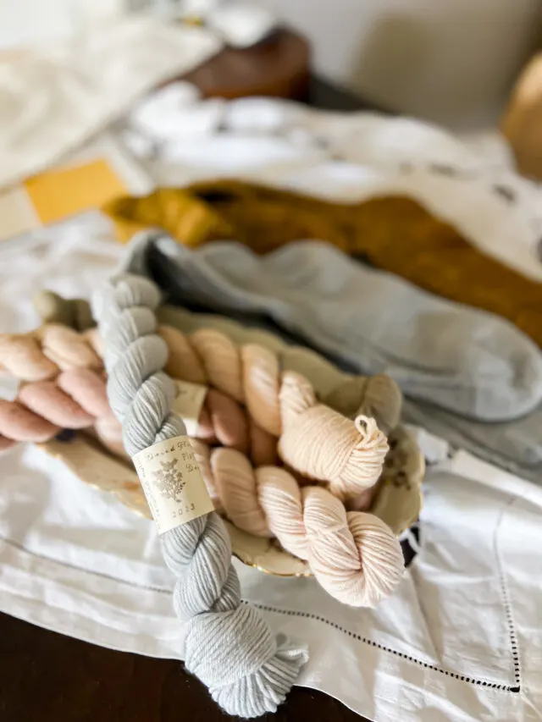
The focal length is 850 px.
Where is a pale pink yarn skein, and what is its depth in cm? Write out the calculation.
Pixel: (284, 410)
Edges: (162, 327), (377, 477)
Span in pixels = √((377 - 162)² + (477 - 327)²) = 262 px
Real span ≈ 14.1 cm
Depth = focal length × real span / span in pixels = 850 × 14.1 / 262 = 45.7 cm
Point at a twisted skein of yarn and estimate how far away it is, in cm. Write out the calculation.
Pixel: (198, 540)
Edges: (110, 286), (256, 713)
Span in pixels = √((256 - 110)² + (713 - 286)²) = 451 px
Real span ≈ 21.2 cm
Depth = focal length × real span / span in pixels = 850 × 21.2 / 451 = 40.0 cm
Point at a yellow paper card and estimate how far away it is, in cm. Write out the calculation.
Pixel: (73, 190)
Edges: (30, 200), (119, 179)
Span in pixels = √((119 - 30)² + (200 - 179)²) = 91 px
Real span ≈ 7.9 cm
Depth = focal length × real span / span in pixels = 850 × 7.9 / 91 = 73.8 cm
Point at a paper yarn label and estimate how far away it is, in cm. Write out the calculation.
Pixel: (173, 482)
Edges: (159, 441), (185, 523)
Span in pixels = √((185 - 159)² + (523 - 441)²) = 86 px
Real span ≈ 4.1 cm
Depth = focal length × real span / span in pixels = 850 × 4.1 / 86 = 40.5 cm
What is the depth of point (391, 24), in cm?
102.6
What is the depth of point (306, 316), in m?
0.573
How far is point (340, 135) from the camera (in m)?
0.868
